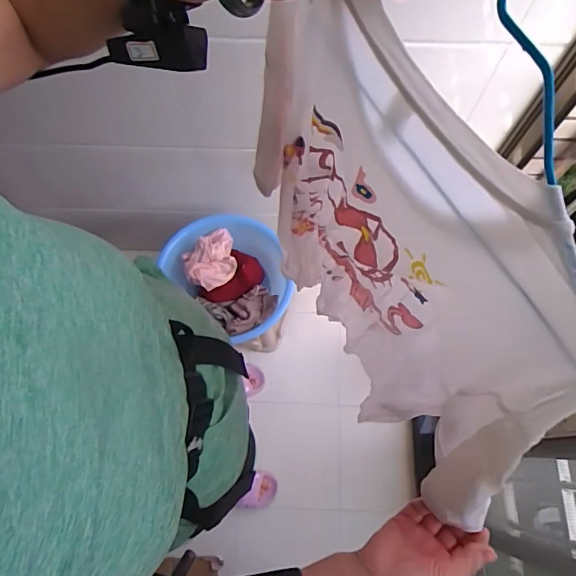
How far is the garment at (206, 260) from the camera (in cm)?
121.4
